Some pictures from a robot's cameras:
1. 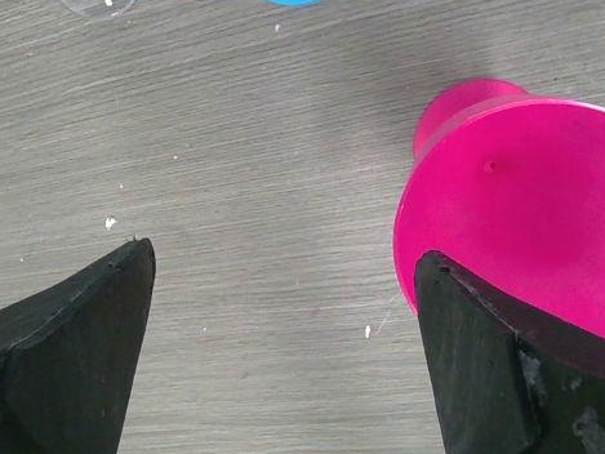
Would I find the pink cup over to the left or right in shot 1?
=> Right
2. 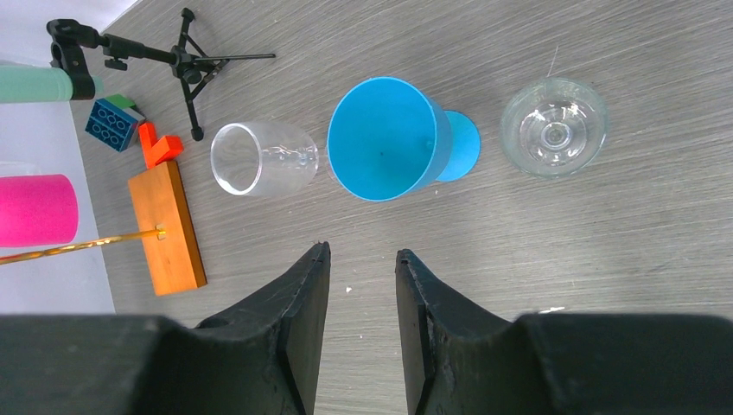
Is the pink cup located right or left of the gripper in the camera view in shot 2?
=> Left
